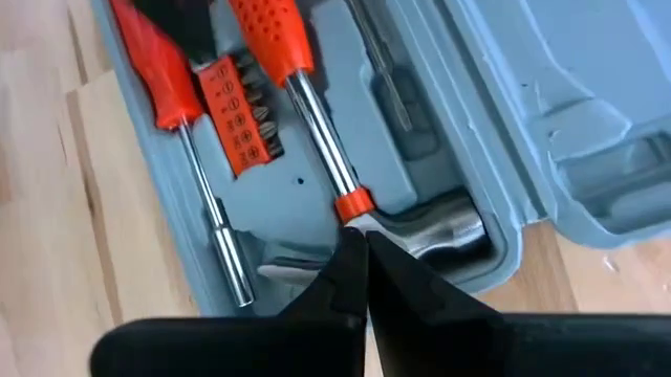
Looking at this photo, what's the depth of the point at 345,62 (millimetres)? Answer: 124
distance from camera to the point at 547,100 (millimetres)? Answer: 108
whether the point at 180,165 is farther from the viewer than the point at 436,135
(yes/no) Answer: yes
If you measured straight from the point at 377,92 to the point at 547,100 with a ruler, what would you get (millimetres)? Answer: 55
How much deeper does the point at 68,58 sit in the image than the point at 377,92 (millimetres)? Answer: 69
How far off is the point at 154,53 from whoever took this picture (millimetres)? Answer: 135
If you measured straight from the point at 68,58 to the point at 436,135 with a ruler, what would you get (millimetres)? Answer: 211
